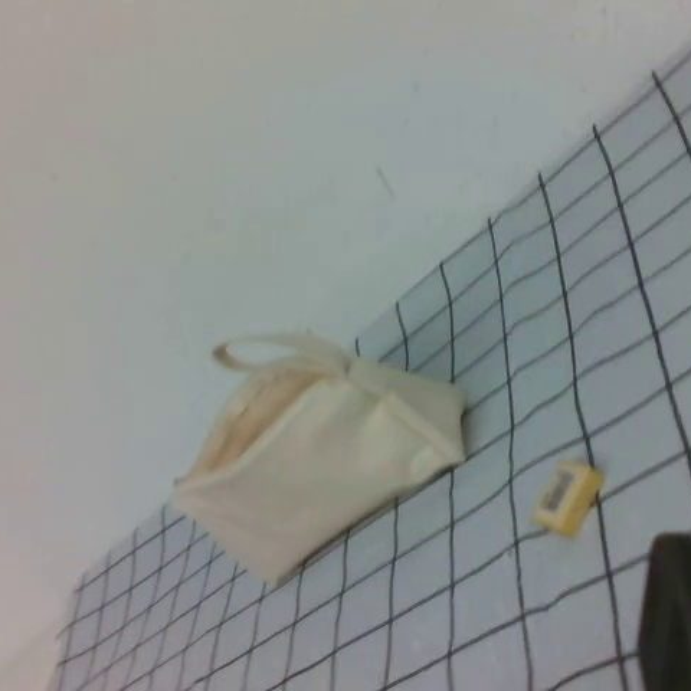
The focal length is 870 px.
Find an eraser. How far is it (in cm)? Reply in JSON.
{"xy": [566, 498], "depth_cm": 42.0}
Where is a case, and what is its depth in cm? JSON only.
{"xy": [321, 468], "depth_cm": 51.9}
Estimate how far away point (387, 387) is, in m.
0.496
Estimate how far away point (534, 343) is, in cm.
53.2
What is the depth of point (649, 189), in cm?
52.4
